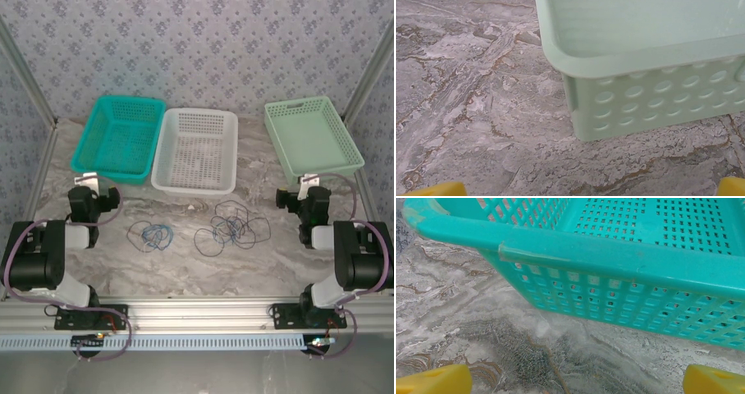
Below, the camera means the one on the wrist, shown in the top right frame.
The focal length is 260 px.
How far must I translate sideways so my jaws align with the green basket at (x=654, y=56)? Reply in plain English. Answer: Just about 0.9 inches to the right.
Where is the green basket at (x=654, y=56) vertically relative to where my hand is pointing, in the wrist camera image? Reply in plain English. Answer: Should be 1.8 inches up.
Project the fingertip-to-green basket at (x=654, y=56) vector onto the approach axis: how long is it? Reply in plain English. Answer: 0.8 inches in the pointing direction.
